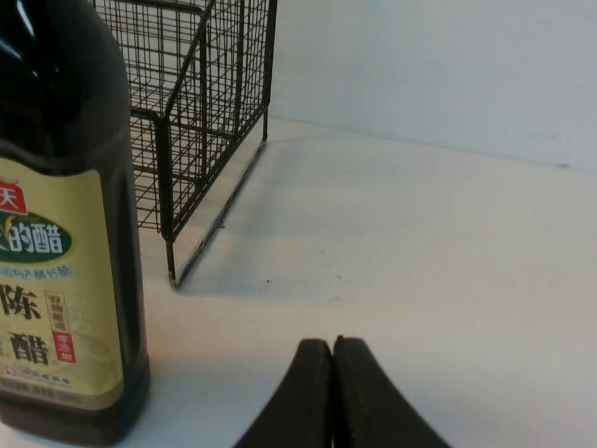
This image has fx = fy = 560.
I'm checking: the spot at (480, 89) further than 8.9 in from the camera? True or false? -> True.
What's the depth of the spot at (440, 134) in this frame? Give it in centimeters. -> About 59.0 cm.
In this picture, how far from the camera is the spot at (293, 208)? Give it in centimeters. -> About 47.1 cm.
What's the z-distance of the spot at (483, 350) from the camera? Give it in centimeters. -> About 35.3 cm.
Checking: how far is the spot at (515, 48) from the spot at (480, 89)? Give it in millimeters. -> About 49 mm.
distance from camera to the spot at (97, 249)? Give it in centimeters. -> About 21.1 cm.
